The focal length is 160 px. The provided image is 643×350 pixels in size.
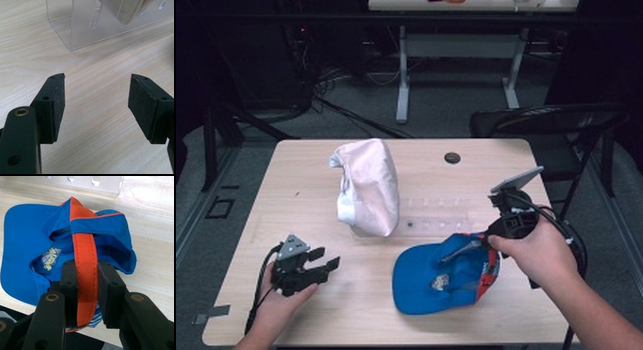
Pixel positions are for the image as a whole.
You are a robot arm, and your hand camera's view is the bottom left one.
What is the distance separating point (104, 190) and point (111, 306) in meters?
0.231

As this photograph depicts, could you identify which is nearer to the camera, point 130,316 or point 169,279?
point 130,316

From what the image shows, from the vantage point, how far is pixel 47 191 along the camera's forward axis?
0.275 m

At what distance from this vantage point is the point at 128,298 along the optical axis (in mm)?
72

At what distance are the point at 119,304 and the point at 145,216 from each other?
0.707 ft

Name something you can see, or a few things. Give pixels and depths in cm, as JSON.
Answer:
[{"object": "orange strap", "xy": [84, 253], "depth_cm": 10.6}]

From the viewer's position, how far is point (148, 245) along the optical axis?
259mm

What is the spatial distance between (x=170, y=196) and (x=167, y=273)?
119 millimetres

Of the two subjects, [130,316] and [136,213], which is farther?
[136,213]

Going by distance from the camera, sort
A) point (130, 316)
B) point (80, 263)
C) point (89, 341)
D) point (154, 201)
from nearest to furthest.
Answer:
1. point (130, 316)
2. point (80, 263)
3. point (154, 201)
4. point (89, 341)

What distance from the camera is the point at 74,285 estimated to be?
0.246 ft

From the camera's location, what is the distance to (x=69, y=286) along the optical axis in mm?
75

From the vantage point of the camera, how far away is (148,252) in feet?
0.852

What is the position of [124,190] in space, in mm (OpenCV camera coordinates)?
(59, -117, 258)

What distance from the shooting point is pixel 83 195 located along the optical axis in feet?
0.874

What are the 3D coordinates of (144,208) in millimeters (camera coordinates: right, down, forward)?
(90, -86, 256)

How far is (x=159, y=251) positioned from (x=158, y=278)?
42 mm

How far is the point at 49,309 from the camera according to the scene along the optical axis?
62mm
